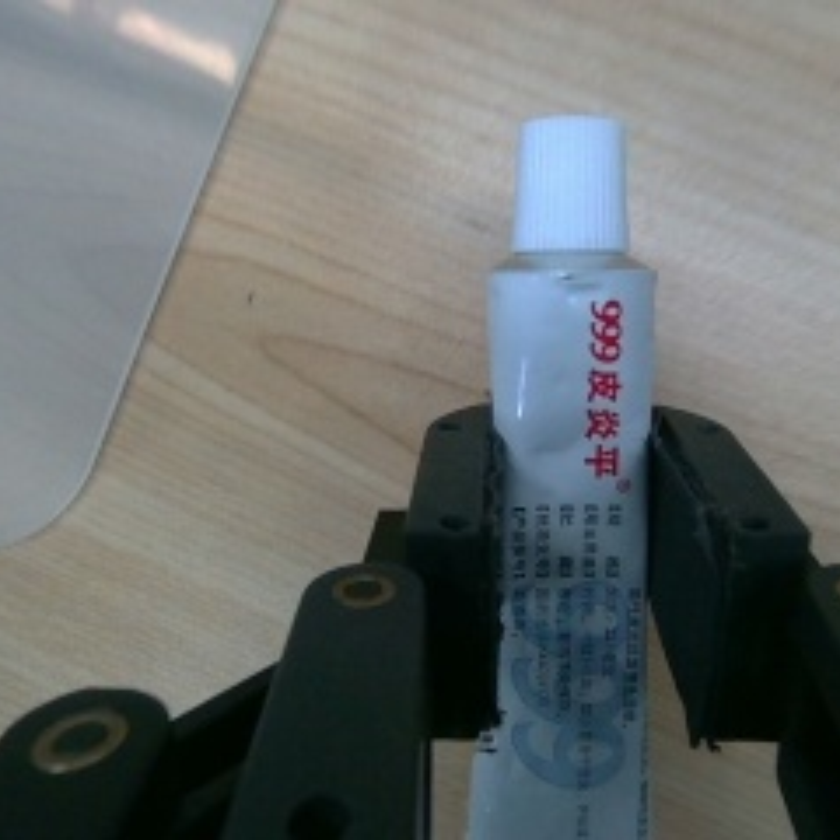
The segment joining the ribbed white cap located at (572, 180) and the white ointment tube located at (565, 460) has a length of 3.3 centimeters.
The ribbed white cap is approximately 1.3 centimeters in width.
